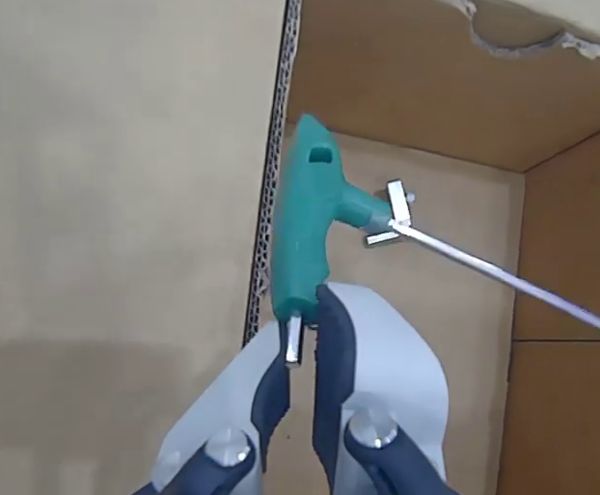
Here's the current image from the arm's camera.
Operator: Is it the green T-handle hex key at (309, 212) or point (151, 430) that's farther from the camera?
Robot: point (151, 430)
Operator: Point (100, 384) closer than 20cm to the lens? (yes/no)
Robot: yes
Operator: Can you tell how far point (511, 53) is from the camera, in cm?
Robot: 26.2
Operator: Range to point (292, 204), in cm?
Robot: 13.7
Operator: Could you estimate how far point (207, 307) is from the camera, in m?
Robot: 0.179
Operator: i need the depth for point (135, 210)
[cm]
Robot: 17.8
